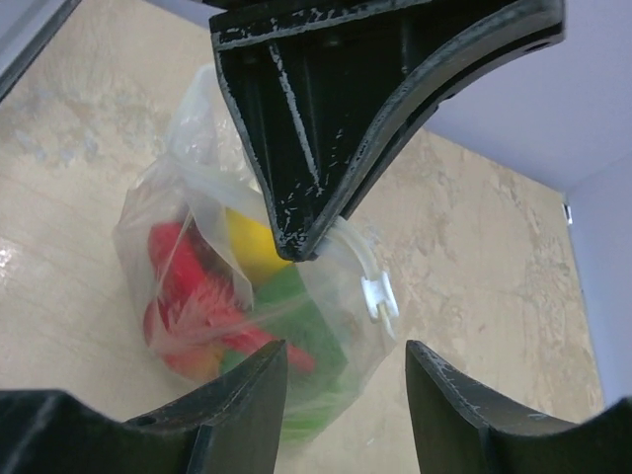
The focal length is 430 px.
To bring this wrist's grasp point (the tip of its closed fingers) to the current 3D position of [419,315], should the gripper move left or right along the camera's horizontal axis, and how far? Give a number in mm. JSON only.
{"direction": "right", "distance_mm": 101}

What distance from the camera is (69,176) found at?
1.259 ft

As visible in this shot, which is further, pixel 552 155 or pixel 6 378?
pixel 552 155

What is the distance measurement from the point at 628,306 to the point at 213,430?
2.085 feet

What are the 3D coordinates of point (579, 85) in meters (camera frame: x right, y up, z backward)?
(0.348, 0.201, -0.537)

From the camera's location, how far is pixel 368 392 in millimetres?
392

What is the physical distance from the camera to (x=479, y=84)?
1.843ft

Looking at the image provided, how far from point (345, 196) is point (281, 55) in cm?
4.7

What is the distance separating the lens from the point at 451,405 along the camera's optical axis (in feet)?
0.260

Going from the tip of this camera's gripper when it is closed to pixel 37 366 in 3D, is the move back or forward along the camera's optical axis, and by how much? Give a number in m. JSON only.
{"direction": "forward", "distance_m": 0.166}

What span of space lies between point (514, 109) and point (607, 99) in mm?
119

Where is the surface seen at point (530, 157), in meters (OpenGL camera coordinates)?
(0.338, 0.125, -0.648)

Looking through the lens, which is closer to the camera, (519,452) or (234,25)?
(519,452)

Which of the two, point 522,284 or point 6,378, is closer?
point 6,378

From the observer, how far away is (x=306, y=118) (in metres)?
0.139

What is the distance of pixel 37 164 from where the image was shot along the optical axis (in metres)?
0.378

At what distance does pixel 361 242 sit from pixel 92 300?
27.2 cm

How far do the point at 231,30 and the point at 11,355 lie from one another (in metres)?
0.294

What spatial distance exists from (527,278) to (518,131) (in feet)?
0.729

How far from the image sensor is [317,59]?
13.1cm

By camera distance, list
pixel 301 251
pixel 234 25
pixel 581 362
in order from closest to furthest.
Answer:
pixel 234 25 < pixel 301 251 < pixel 581 362

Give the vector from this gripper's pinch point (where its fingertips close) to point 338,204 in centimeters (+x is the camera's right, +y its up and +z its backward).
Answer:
(-0.2, 4.9, 0.0)

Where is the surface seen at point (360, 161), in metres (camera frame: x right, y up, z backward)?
(0.014, 0.024, -0.135)

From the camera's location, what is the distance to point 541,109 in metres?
0.575

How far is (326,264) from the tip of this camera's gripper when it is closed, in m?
0.036

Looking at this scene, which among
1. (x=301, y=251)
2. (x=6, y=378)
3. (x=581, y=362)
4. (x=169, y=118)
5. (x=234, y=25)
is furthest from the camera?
(x=581, y=362)

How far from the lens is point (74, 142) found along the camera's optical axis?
15.73 inches
